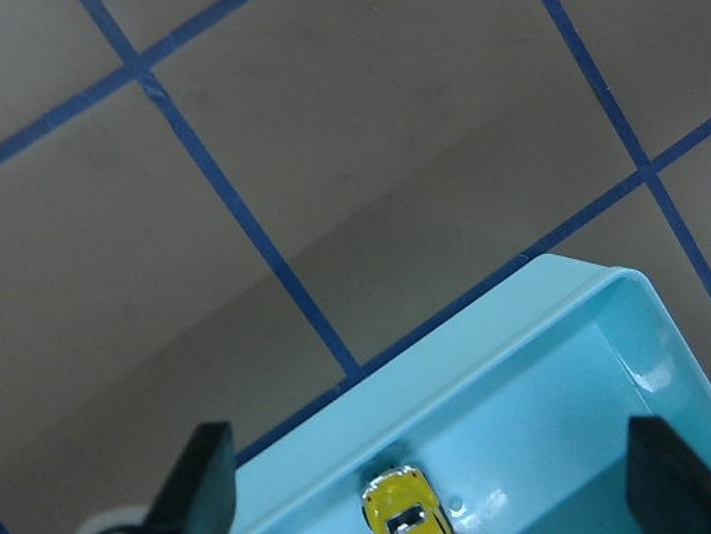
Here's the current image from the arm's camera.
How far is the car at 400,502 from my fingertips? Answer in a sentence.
The car at 400,502 sits 0.284 m from the gripper's fingertips.

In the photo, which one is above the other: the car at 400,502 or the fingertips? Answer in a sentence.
The fingertips appear above the car at 400,502 in the photo.

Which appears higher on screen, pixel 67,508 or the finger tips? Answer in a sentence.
In the picture, the finger tips appear higher than pixel 67,508.

